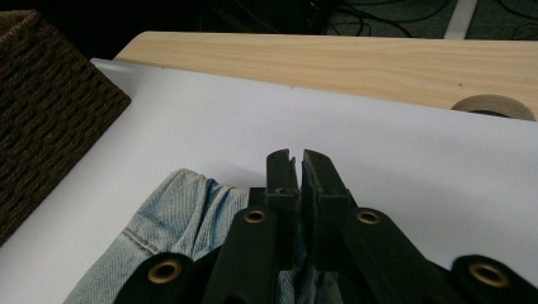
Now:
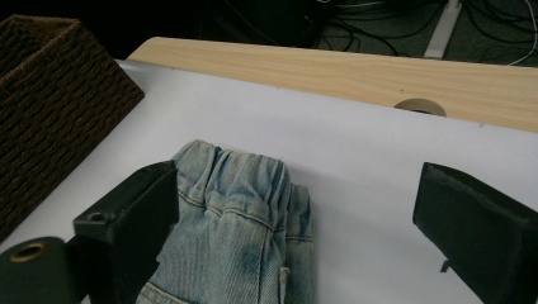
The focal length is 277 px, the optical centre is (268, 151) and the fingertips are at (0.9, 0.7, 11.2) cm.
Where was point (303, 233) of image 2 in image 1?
out of view
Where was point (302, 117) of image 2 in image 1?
[328, 125]
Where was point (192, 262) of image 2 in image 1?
out of view
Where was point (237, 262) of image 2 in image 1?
out of view
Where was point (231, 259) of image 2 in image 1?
out of view
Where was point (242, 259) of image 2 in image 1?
out of view
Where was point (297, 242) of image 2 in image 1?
out of view
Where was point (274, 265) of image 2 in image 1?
out of view
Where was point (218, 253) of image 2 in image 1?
out of view
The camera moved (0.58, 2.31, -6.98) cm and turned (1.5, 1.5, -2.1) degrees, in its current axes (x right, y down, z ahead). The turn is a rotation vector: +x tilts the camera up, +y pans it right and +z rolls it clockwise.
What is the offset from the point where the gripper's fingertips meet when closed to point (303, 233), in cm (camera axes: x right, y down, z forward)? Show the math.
Match in image 1: out of view, so can't triangulate
Depth: about 19.7 cm
Right of the camera = (x - centre x) * depth / focal length = (303 - 268) * 19.7 / 277 = 2.5 cm
Down from the camera = (y - centre y) * depth / focal length = (233 - 151) * 19.7 / 277 = 5.8 cm
From the fingertips = (right, down, depth) - fingertips = (2.5, 5.8, 19.7) - (0.9, 0.7, 11.2) = (1.6, 5.1, 8.5) cm
Between the fingers? no
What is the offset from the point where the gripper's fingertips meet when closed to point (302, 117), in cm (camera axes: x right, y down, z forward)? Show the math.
Match in image 1: (328, 125)
Lens distortion: small
Corrected for the turn = (328, 125) rotated by (-1.5, -1.5, 2.1) degrees = (321, 134)
Shift in x = 321 - 302 = 19 px
Pixels from centre = 321 - 268 = 53 px
Depth = (focal length * move right - pixels from centre * move ahead) / shift = (277 * 0.58 - 53 * (-6.98)) / 19 = (160.66 - (-369.94)) / 19 = 530.6 / 19 = 27.9 cm
Right of the camera = (x - centre x) * depth / focal length = (302 - 268) * 27.9 / 277 = 3.4 cm
Down from the camera = (y - centre y) * depth / focal length = (117 - 151) * 27.9 / 277 = -3.4 cm
From the fingertips = (right, down, depth) - fingertips = (3.4, -3.4, 27.9) - (0.9, 0.7, 11.2) = (2.5, -4.1, 16.7) cm
Between the fingers? no
